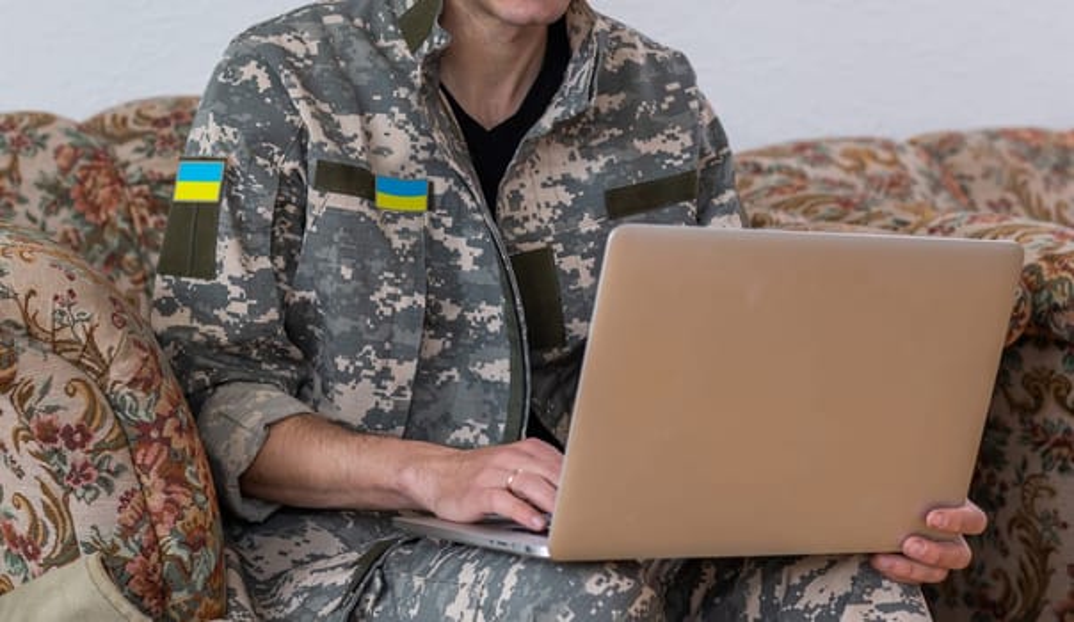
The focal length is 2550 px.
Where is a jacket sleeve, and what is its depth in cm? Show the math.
Location: (246, 271)
Edges: (228, 505), (253, 50)
Span in pixels = √((253 - 228)² + (505 - 50)²) = 456 px
Real span ≈ 38.6 cm
Distance from the camera = focal length × real span / span in pixels = 2550 × 38.6 / 456 = 215.9 cm
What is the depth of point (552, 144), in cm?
231.6
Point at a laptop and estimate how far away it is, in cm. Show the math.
Location: (774, 395)
Edges: (400, 523), (1014, 299)
Span in pixels = √((1014 - 400)² + (523 - 299)²) = 654 px
Real span ≈ 47.8 cm
Distance from the camera = focal length × real span / span in pixels = 2550 × 47.8 / 654 = 186.4 cm
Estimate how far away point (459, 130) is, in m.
2.266
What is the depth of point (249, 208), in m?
2.154
